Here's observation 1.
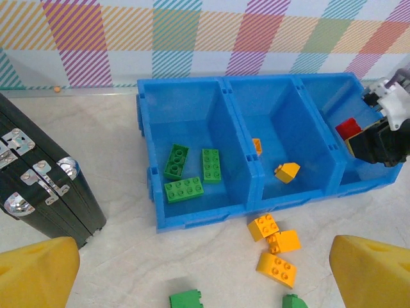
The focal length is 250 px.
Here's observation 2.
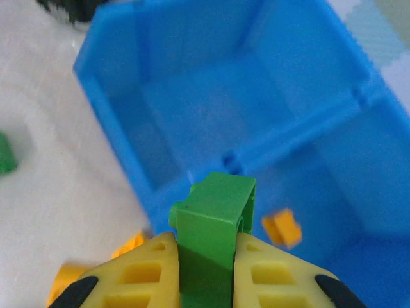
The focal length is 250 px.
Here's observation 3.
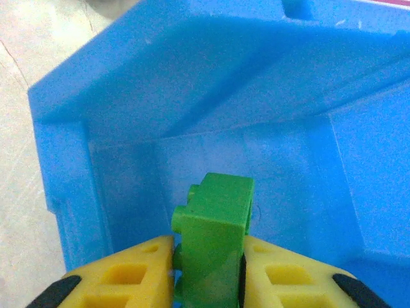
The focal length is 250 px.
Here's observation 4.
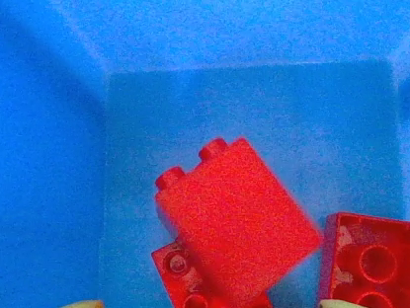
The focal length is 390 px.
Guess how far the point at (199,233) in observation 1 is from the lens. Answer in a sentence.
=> The camera is 0.424 metres from the point at (199,233) in observation 1.
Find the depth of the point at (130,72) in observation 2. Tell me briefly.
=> Approximately 0.262 metres.
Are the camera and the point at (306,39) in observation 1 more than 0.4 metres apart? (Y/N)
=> Y
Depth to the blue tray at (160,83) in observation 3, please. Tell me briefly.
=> Looks like 0.079 metres.
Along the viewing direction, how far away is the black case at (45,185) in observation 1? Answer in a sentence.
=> It's roughly 0.209 metres from the lens.
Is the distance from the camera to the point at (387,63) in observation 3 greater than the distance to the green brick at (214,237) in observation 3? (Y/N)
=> Y
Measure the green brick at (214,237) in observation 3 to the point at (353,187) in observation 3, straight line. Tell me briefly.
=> Around 0.187 metres, point to point.
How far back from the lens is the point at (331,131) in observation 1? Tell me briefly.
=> Around 0.596 metres.
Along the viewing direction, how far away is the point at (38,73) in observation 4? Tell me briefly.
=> About 0.117 metres.
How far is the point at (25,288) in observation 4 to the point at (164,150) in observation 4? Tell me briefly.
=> Around 0.080 metres, point to point.
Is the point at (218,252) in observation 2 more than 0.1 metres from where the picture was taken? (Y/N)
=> N
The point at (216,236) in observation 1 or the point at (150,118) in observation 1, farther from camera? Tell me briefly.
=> The point at (150,118) in observation 1, I'd say.
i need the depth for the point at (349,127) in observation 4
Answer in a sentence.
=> The point at (349,127) in observation 4 sits about 0.162 metres away.
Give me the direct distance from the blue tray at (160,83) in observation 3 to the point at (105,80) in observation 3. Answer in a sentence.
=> My estimate is 0.017 metres.
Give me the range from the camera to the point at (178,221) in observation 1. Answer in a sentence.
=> It's about 0.372 metres away.
